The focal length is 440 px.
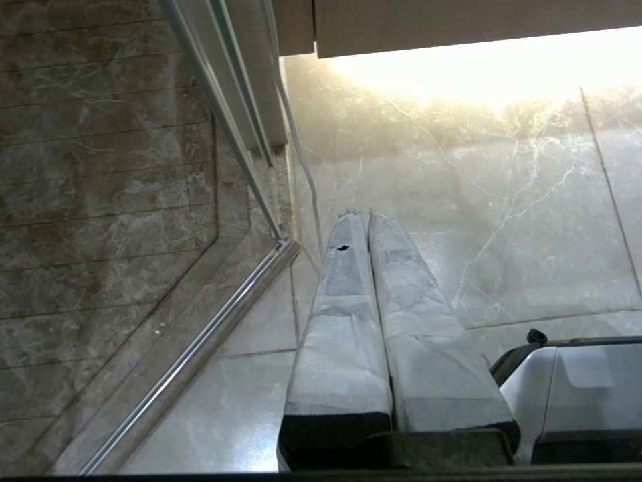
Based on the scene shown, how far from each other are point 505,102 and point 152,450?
0.852 m

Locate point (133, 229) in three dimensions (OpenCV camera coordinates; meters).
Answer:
(-0.318, -0.018, 0.730)

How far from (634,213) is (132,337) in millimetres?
875

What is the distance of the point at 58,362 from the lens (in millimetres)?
667

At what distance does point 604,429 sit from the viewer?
438 millimetres

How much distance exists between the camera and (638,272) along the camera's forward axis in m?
0.719

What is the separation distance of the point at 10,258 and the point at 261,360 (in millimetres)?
451

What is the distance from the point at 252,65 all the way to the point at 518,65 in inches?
22.19

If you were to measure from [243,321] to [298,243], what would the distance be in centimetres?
15.8

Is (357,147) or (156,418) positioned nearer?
(156,418)

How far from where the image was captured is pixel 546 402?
446 mm

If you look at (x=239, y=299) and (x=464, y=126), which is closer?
(x=239, y=299)

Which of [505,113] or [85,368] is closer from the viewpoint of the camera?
[85,368]

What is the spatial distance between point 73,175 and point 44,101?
0.169m

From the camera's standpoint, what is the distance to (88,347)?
67.2cm

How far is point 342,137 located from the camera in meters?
0.795

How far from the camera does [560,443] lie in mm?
436

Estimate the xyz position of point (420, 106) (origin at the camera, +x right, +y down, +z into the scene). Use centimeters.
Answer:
(18.5, -25.0, 80.9)

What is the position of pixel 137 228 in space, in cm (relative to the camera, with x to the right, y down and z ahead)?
(-31.2, -2.0, 73.1)

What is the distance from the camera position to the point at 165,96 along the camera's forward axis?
804mm

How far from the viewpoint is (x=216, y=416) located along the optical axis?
0.664m
